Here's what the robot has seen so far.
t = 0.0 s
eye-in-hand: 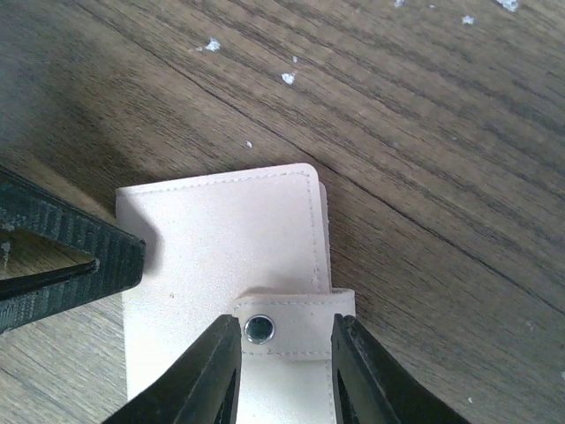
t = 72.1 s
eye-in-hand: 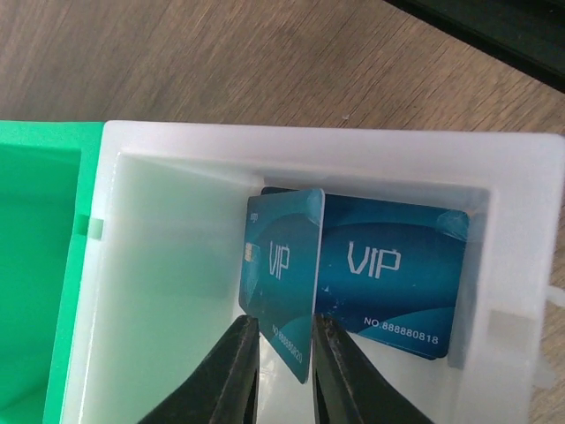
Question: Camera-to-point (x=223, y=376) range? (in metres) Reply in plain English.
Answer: Estimated at 0.062 meters.

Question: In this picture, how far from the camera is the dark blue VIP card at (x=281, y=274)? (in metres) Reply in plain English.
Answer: 0.112 meters.

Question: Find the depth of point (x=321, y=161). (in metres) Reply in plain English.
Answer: The depth is 0.078 meters.

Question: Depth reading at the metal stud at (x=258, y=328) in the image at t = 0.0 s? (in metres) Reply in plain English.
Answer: Roughly 0.110 meters.

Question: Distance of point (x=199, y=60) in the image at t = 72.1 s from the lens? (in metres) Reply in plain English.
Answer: It's roughly 0.199 meters from the lens.

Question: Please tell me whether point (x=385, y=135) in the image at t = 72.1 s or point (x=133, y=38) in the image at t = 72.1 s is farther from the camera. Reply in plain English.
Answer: My answer is point (x=133, y=38) in the image at t = 72.1 s.

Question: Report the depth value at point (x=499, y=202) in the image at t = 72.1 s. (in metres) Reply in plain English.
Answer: I'd estimate 0.063 meters.

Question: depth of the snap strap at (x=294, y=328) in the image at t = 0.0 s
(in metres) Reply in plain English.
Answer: 0.110 meters from the camera.

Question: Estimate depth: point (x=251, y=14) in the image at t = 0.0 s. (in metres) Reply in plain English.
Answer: It's roughly 0.137 meters from the lens.

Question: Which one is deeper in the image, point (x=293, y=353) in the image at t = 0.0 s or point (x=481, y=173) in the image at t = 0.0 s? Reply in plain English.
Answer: Point (x=481, y=173) in the image at t = 0.0 s, by depth.

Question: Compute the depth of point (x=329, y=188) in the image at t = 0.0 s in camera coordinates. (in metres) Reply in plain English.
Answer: About 0.134 meters from the camera.

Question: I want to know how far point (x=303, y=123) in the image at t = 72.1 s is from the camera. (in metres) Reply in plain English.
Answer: The camera is 0.166 meters from point (x=303, y=123) in the image at t = 72.1 s.

